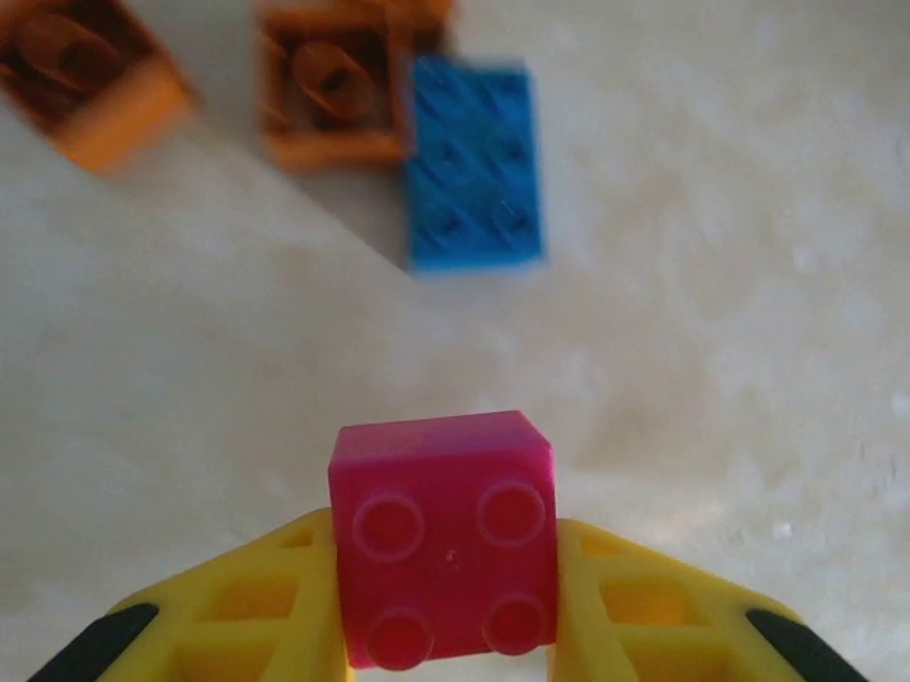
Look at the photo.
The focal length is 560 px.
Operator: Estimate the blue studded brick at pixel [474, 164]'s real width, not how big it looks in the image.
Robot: around 31 mm
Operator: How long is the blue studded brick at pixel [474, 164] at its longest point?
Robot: around 49 mm
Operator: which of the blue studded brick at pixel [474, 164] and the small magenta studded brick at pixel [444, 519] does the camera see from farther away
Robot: the blue studded brick
